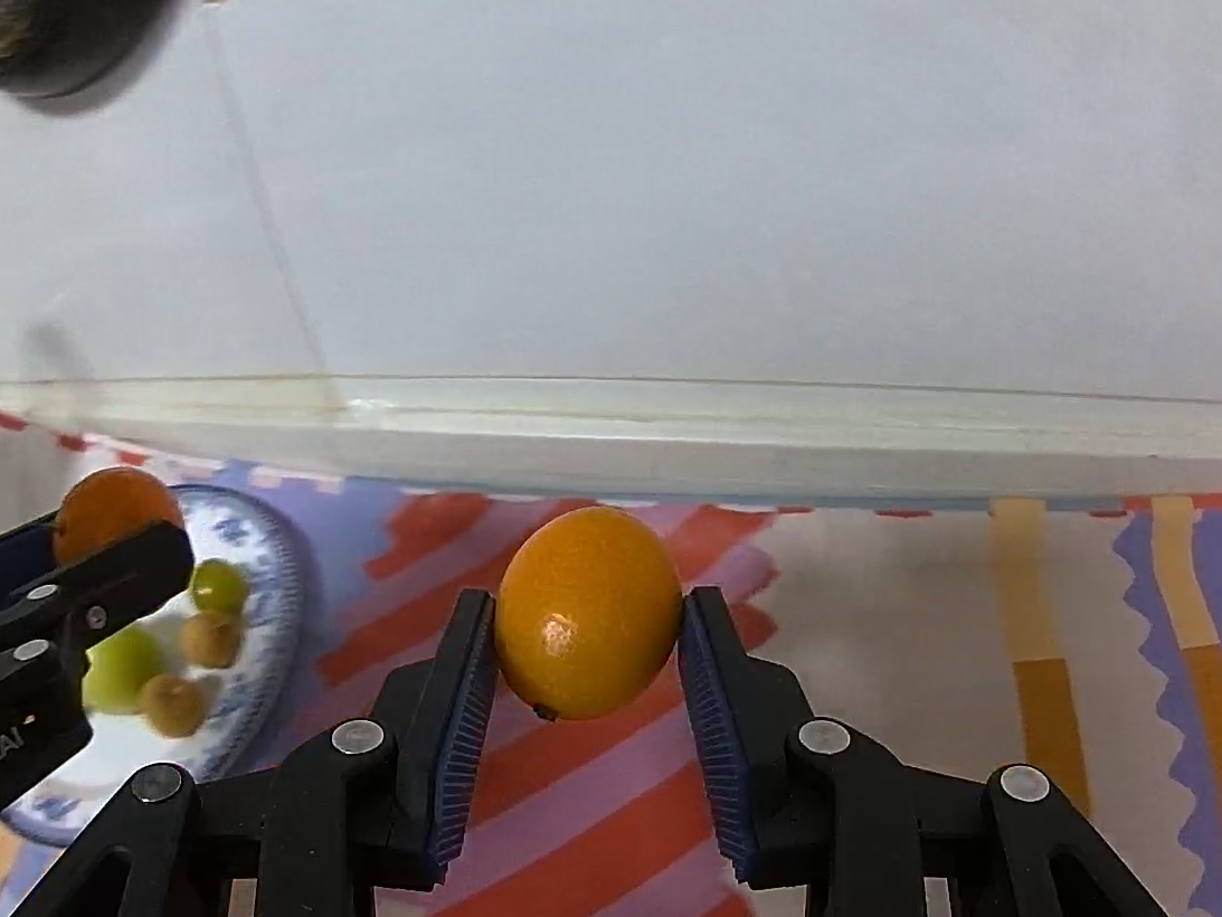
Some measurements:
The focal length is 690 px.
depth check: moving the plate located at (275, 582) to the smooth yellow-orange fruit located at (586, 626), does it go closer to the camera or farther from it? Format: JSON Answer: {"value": "closer"}
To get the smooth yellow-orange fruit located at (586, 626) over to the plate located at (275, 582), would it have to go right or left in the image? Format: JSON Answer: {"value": "left"}
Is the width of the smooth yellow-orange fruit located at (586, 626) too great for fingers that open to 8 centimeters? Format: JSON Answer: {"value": false}
